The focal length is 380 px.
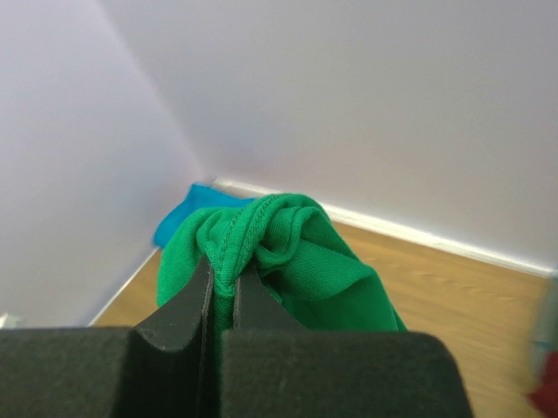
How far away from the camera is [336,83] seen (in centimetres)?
58.1

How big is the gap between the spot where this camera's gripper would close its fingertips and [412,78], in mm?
453

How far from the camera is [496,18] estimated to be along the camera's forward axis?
41.2 cm

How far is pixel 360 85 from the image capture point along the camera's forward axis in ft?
1.836

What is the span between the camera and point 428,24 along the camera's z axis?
17.76 inches

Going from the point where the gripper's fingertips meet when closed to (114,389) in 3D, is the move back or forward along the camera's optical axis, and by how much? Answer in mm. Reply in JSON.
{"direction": "back", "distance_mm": 117}

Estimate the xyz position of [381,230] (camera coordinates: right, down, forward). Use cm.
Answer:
(20.3, 4.3, 78.1)

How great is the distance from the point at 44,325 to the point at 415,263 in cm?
76.5

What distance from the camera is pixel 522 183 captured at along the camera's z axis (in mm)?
547

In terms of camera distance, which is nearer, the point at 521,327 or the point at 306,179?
the point at 521,327

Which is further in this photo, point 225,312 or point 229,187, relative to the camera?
point 229,187

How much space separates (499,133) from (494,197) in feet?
0.397

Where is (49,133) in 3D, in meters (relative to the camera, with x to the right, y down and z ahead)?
(-0.437, -0.145, 0.681)

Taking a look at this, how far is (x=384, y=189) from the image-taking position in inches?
28.12

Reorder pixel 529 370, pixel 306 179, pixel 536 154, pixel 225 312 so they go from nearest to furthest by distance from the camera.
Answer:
pixel 225 312
pixel 536 154
pixel 529 370
pixel 306 179

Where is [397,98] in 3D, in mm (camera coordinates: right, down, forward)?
(165, -154, 547)

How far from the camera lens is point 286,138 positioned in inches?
29.43

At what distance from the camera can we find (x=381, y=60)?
0.513 metres

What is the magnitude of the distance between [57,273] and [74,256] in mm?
48

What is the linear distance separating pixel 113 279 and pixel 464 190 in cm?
75.5

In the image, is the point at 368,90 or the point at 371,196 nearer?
the point at 368,90

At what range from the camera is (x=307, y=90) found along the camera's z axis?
61.9 cm

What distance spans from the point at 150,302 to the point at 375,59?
66.9cm

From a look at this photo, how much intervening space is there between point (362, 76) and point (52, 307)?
75.6cm

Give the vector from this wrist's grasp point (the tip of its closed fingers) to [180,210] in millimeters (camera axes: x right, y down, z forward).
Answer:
(-234, -17, 805)

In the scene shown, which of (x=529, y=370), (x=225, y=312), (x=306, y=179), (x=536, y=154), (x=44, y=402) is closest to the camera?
(x=44, y=402)

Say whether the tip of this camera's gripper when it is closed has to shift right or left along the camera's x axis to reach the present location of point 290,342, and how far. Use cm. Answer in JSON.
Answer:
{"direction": "right", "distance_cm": 2.0}
